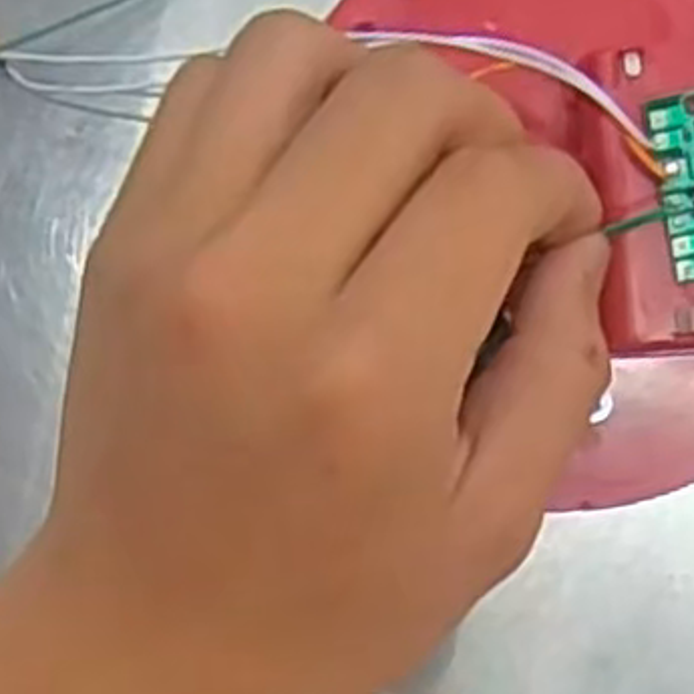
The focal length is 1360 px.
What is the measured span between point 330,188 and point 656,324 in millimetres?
85

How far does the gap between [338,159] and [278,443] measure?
0.158 feet

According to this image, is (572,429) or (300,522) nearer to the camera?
(300,522)

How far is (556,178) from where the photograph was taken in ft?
0.77

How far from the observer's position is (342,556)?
21.6cm

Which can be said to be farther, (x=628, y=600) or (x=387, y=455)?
(x=628, y=600)

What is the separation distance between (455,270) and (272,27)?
59 mm

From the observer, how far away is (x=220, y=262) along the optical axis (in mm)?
216

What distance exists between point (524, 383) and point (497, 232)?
0.04 metres

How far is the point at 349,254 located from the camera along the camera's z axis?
222 mm

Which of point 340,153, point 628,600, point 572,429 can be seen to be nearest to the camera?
point 340,153

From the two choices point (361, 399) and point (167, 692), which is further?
point (167, 692)

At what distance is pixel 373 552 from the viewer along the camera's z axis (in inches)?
8.60

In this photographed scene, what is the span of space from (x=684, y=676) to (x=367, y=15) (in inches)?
6.16

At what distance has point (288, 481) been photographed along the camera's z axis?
0.21 meters

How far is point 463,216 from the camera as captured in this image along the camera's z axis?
21.9 cm

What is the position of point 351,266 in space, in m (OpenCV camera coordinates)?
(0.001, -0.013, 0.221)

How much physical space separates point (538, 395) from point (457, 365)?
34mm

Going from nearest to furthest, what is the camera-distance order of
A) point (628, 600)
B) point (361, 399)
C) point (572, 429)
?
1. point (361, 399)
2. point (572, 429)
3. point (628, 600)

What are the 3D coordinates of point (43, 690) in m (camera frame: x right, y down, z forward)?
(-0.054, 0.061, 0.238)

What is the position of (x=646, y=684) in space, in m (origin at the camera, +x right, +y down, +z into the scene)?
(0.065, 0.073, 0.290)

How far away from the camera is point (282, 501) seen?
0.691 feet

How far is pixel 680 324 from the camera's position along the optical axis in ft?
0.89
